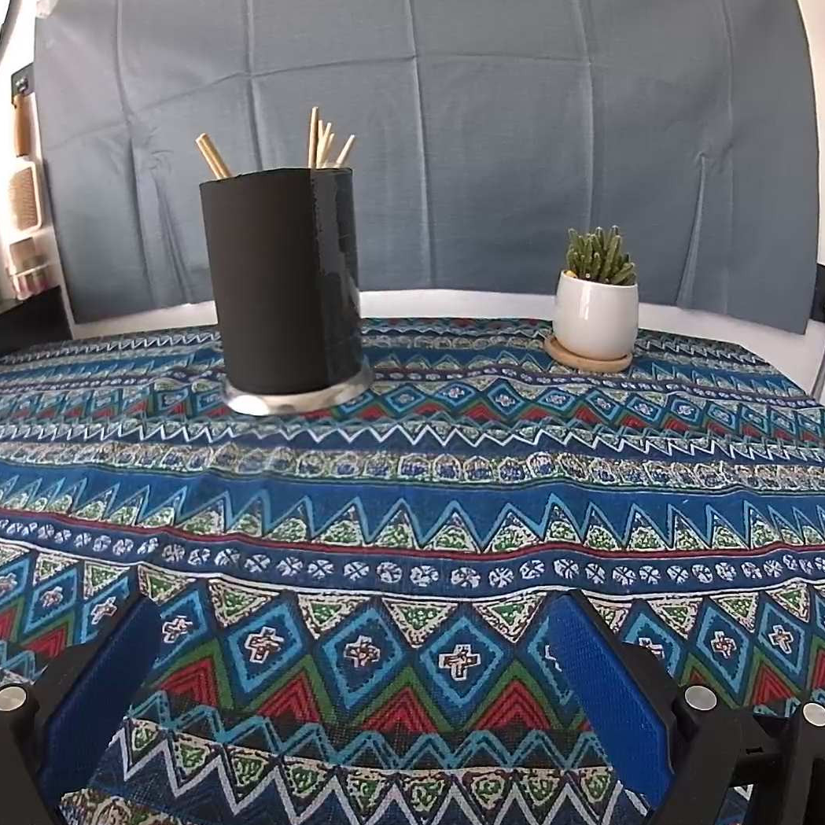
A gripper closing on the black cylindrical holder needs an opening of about 9.9 centimetres.
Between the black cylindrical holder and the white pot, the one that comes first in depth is the black cylindrical holder.
